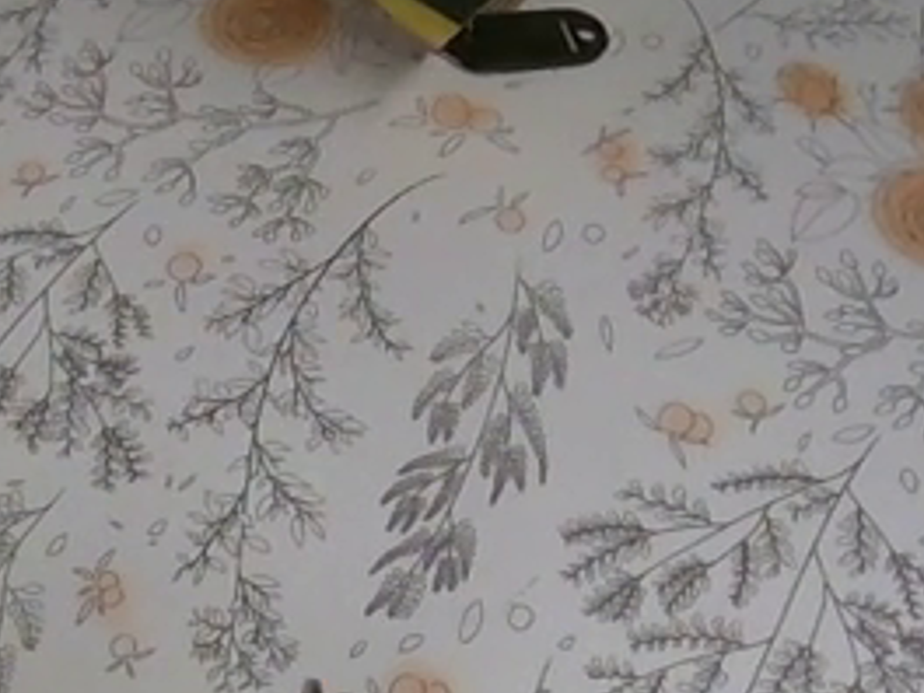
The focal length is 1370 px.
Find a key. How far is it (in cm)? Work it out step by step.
Pixel: (533, 40)
Edges: (446, 46), (610, 36)
Size in pixels = √((610 - 446)² + (46 - 36)²) = 164 px
Physical size ≈ 5.0 cm
Depth = focal length × physical size / size in pixels = 1370 × 5.0 / 164 = 41.8 cm
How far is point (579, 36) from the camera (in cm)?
40.5
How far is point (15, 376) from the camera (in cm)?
34.4
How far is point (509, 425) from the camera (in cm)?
33.8
